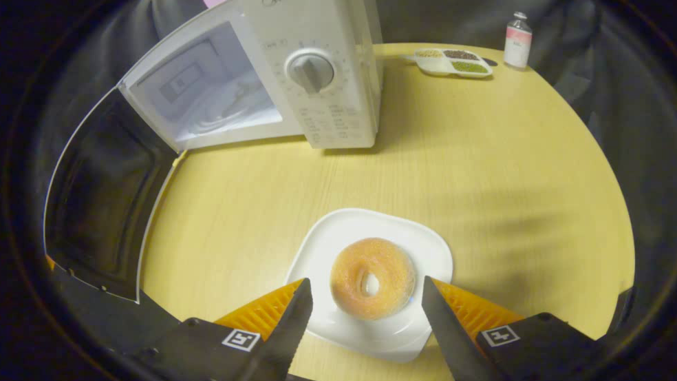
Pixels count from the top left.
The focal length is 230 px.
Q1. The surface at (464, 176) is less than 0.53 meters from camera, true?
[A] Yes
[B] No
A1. [A] Yes

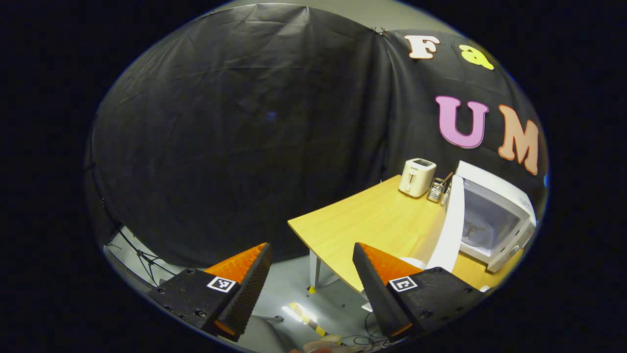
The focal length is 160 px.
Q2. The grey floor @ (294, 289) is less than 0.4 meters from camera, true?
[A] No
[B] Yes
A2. [A] No

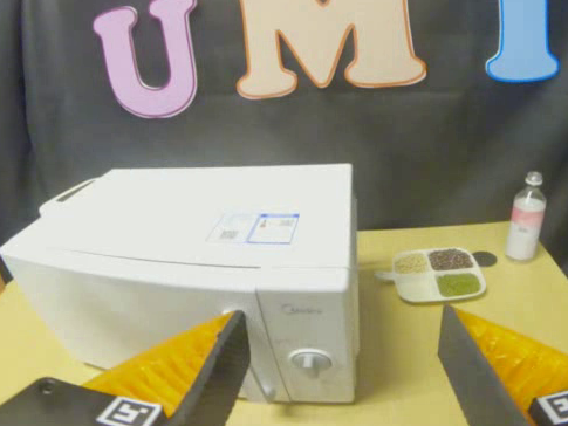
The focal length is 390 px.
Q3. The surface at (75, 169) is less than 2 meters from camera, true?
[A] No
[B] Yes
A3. [B] Yes

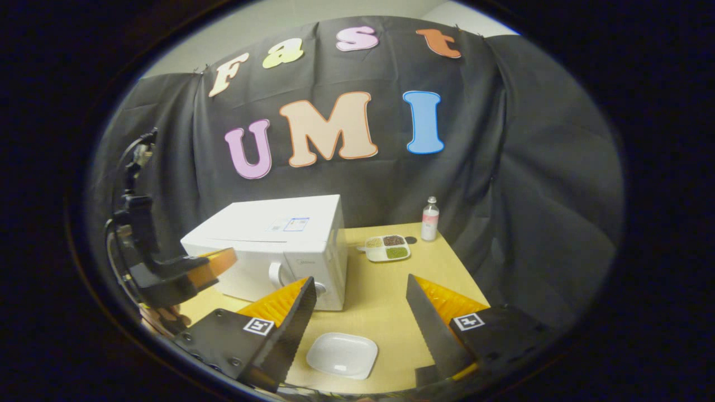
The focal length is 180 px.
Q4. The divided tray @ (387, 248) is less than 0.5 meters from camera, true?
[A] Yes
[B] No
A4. [B] No

